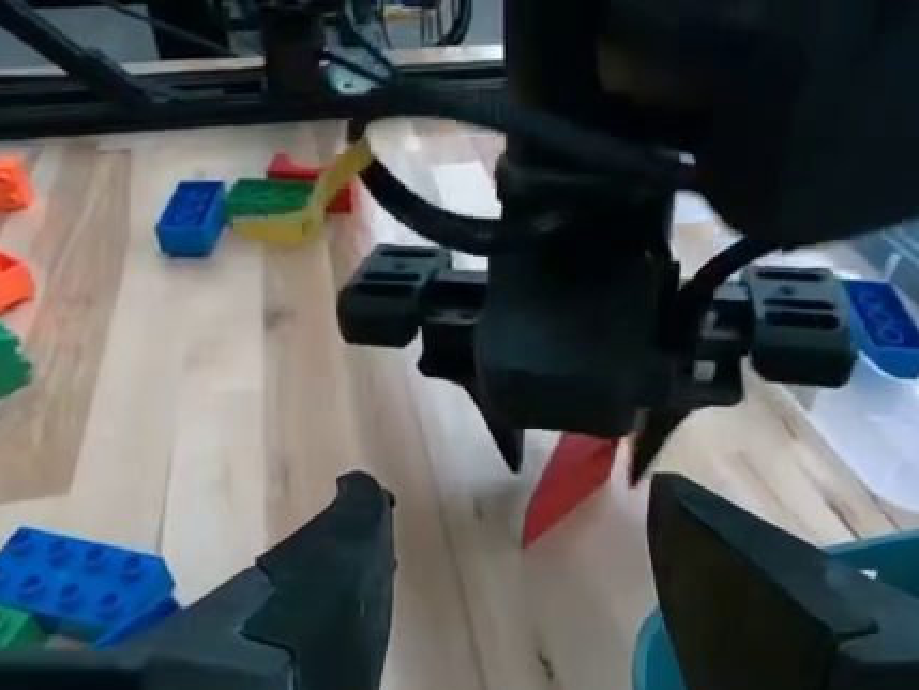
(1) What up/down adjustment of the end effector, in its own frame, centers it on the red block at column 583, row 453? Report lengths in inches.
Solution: 2.9 in down
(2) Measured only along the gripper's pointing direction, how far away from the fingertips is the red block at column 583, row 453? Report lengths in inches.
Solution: Approx. 6.9 in
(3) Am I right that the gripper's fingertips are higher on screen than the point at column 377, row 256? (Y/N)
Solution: N
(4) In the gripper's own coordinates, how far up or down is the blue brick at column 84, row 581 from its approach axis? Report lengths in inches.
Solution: 4.0 in down
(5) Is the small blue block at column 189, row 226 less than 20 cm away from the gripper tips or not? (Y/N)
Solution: N
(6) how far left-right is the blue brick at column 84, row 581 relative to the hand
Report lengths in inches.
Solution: 5.9 in to the left
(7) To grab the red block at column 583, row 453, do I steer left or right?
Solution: Right
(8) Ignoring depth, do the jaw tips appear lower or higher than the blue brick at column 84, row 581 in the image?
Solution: Higher
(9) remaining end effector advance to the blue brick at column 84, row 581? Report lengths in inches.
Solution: Approx. 4.8 in
